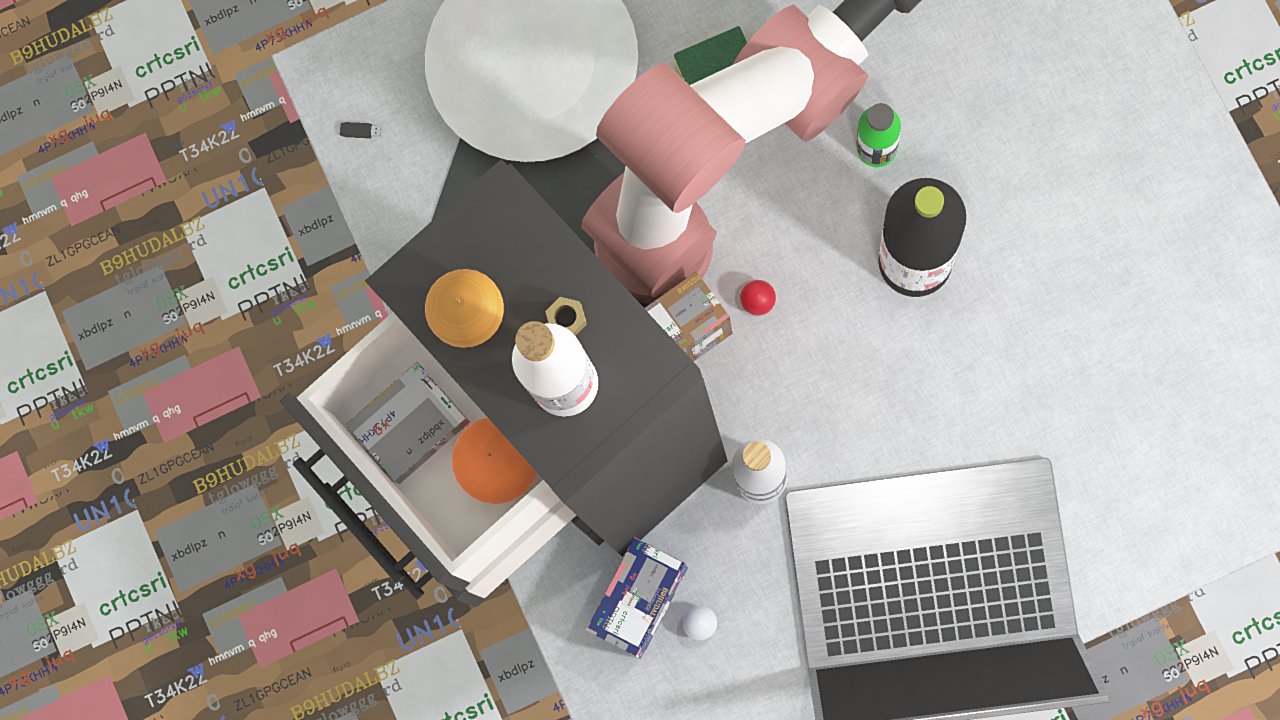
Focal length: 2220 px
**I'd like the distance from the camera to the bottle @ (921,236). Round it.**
2.4 m

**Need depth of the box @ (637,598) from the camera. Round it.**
2.5 m

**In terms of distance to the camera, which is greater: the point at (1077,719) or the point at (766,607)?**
the point at (1077,719)

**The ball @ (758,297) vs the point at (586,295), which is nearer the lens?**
the point at (586,295)

